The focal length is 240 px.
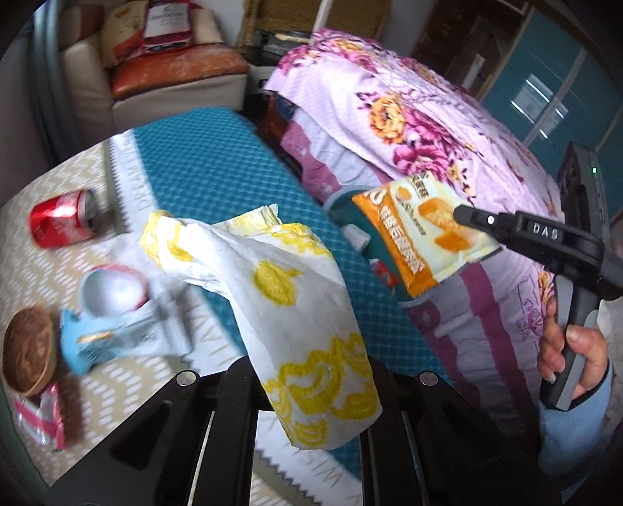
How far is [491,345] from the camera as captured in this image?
402 millimetres

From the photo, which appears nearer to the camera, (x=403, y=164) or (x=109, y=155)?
(x=109, y=155)

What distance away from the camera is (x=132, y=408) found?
0.134 metres

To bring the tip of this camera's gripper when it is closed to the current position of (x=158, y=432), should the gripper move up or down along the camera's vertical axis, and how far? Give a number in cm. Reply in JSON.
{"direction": "down", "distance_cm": 2.2}

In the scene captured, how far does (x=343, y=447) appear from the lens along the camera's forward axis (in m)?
0.165

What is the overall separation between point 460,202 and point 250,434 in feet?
0.827

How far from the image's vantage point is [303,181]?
0.765 meters

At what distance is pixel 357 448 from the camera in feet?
0.544

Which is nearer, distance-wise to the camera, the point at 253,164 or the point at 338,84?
the point at 253,164

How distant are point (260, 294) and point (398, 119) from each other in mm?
521

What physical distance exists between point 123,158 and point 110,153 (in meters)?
0.039

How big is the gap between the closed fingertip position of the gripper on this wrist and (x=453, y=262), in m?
0.134

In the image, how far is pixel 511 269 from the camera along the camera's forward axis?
335 mm

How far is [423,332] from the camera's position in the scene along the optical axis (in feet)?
1.769

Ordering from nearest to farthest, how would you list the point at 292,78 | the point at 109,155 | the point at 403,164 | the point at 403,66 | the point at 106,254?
1. the point at 106,254
2. the point at 109,155
3. the point at 403,164
4. the point at 292,78
5. the point at 403,66

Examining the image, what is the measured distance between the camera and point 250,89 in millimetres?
1177

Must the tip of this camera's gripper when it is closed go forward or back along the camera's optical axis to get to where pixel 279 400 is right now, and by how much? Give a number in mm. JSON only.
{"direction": "back", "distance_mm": 66}

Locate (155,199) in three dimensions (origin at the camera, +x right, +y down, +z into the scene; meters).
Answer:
(-0.184, -0.067, 0.248)

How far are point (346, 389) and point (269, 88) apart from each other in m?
0.889

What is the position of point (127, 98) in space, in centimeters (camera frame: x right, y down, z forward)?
(-73.2, -63.8, 62.3)

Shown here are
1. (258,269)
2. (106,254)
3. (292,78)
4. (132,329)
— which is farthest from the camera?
(292,78)

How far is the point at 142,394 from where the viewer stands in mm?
145

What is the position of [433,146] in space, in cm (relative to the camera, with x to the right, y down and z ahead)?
(26.1, -21.9, 40.3)

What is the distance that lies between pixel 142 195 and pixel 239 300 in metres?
0.267

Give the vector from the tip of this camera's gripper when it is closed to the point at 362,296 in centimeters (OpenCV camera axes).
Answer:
(6.2, 1.1, 12.1)

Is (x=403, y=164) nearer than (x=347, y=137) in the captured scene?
Yes
